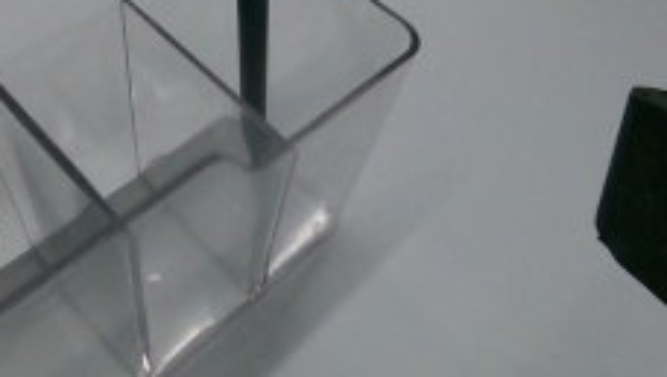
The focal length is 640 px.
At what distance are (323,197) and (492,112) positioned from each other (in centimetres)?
11.2

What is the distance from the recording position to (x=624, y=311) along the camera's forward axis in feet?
0.731

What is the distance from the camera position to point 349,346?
19.6 centimetres

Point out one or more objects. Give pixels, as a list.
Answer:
- clear plastic organiser [77, 255]

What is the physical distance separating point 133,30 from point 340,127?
58 mm

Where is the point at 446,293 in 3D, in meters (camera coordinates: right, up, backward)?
(0.036, -0.034, -0.212)

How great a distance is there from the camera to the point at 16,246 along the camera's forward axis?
0.187 metres

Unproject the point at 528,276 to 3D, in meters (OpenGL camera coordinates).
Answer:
(0.064, -0.029, -0.222)

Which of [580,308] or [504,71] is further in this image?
[504,71]

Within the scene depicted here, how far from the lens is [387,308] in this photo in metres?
0.205

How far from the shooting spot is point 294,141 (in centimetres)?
12.5

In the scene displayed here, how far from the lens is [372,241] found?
0.217m

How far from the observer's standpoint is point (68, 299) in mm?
95

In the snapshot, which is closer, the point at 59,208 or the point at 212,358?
the point at 59,208

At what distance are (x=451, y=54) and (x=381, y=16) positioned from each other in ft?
0.421

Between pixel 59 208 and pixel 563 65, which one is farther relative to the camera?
pixel 563 65

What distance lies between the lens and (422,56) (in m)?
0.268

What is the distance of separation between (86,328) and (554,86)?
22.3cm
